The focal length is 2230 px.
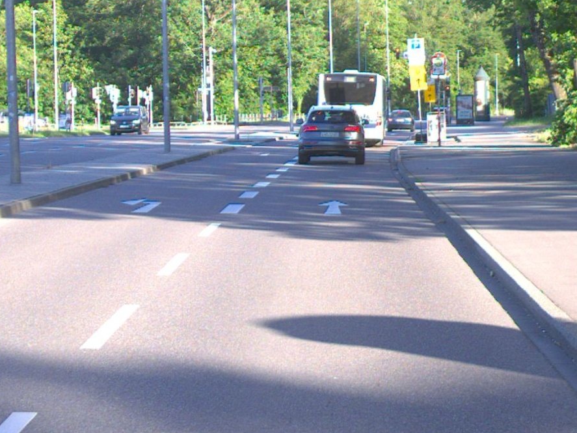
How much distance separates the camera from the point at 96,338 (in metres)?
14.8

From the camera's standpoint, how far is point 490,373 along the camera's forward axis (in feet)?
42.8

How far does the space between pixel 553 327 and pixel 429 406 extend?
14.1ft

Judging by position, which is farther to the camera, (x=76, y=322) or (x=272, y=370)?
(x=76, y=322)

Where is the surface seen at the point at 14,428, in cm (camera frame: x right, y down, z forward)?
(-132, 101, 1081)

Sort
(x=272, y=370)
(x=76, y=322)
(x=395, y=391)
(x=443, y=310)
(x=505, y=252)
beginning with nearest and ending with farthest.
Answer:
1. (x=395, y=391)
2. (x=272, y=370)
3. (x=76, y=322)
4. (x=443, y=310)
5. (x=505, y=252)

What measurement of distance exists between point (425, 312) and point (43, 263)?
19.1 feet

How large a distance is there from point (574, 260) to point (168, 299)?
14.4 feet

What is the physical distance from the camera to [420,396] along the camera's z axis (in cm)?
1192

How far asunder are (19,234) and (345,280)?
7929 mm

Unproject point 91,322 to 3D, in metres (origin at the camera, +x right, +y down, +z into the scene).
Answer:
(-1.40, 0.75, 15.89)

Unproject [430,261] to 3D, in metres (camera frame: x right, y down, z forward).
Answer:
(1.41, 0.44, 22.07)

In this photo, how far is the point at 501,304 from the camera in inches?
685

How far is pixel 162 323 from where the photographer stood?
1591 cm

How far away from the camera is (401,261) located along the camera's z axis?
72.3 feet

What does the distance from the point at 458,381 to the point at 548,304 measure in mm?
3950

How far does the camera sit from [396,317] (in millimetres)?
16365

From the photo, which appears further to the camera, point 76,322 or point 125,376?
point 76,322

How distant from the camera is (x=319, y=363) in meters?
13.5

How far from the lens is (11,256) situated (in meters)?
22.6

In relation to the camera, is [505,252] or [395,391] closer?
[395,391]

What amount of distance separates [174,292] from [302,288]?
1.08m

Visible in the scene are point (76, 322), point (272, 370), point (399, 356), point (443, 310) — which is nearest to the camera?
point (272, 370)
